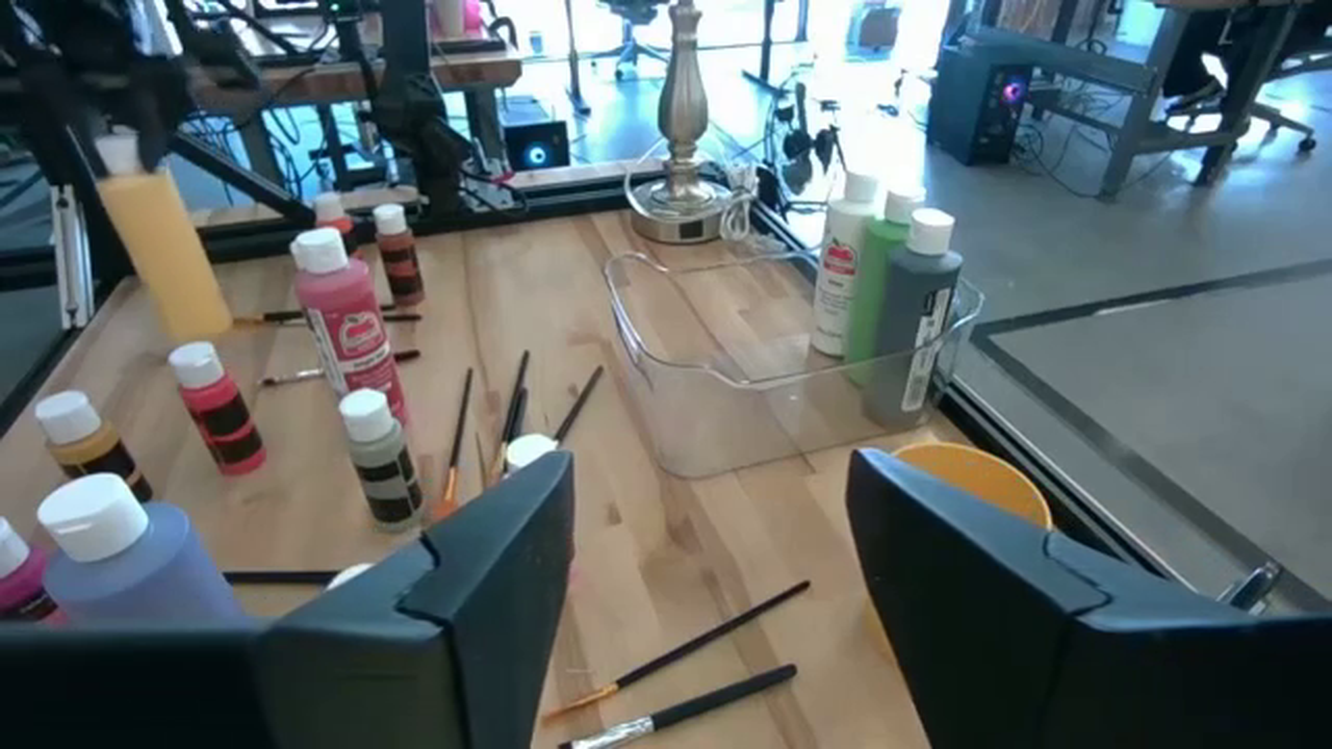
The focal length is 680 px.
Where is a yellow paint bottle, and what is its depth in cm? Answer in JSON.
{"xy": [159, 246], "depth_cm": 53.5}
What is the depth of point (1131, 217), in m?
2.88
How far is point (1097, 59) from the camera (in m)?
2.95
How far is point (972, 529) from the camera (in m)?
0.07
